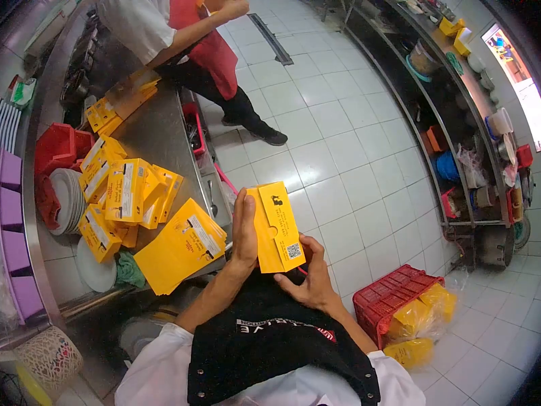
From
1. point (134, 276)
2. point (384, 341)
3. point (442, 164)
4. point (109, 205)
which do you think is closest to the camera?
point (109, 205)

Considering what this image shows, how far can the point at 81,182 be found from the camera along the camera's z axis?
1.479 ft

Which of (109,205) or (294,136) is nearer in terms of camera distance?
(109,205)

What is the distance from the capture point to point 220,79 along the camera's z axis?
736mm

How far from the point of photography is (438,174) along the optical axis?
1.405 m

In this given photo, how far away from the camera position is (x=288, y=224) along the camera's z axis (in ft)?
1.189

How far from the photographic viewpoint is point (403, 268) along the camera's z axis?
55.27 inches

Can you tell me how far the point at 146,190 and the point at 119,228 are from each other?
18.6 centimetres

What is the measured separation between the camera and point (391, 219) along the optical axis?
4.915 feet

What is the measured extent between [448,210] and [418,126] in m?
0.792

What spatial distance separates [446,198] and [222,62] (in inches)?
75.87

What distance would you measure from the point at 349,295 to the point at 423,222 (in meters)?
0.966

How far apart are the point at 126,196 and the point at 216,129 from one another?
1.187 meters

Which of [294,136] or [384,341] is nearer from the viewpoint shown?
[384,341]

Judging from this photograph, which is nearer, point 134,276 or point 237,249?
point 237,249

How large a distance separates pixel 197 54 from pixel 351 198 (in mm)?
1346

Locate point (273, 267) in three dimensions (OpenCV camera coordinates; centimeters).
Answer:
(0.6, 11.5, 35.9)

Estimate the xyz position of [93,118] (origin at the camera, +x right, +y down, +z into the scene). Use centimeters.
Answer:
(-69.0, -34.2, 54.3)

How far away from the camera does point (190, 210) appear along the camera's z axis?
0.587 meters

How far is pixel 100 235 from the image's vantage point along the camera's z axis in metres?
0.441

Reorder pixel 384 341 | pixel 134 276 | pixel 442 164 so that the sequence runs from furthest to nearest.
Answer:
pixel 442 164 → pixel 384 341 → pixel 134 276

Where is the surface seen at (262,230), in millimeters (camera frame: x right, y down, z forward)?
(-13, 48, 357)

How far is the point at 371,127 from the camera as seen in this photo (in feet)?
5.050
